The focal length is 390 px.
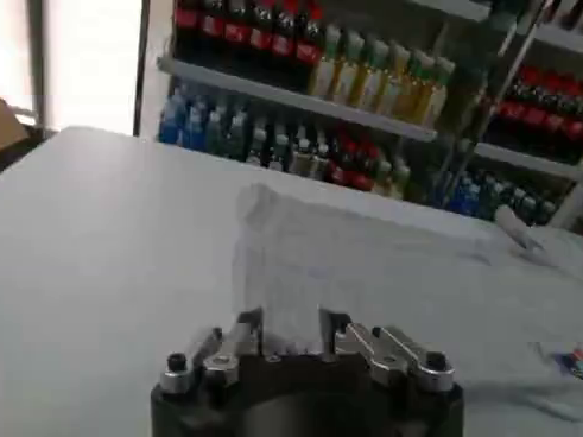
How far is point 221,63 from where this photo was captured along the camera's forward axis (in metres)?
1.161

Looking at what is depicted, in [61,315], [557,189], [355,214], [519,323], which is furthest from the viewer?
[557,189]

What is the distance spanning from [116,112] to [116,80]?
0.149 meters

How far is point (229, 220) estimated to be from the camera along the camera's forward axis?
39.3 centimetres

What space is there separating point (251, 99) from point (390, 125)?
48.8cm

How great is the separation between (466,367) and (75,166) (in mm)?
407

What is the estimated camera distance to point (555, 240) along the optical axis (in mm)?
579

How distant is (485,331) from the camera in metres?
0.354

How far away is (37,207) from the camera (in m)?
0.326

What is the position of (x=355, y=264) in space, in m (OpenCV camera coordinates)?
(0.062, 0.045, 0.389)

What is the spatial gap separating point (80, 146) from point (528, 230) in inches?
24.09

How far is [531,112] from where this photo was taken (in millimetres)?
1284

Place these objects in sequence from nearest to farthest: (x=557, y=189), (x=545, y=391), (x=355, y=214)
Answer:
(x=545, y=391)
(x=355, y=214)
(x=557, y=189)

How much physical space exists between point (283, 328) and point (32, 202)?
0.795 feet

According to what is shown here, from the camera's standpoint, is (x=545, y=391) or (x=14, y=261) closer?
(x=14, y=261)

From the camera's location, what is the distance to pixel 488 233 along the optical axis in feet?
1.776

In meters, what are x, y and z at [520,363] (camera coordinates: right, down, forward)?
(0.188, 0.120, 0.329)

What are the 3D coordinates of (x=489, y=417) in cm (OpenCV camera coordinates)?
(13.7, 13.7, 27.5)

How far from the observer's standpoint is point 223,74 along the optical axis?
1134 millimetres

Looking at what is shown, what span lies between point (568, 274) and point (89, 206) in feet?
1.824

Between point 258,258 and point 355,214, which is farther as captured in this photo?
point 355,214

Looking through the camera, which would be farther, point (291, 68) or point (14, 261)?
point (291, 68)

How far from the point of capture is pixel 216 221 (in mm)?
384
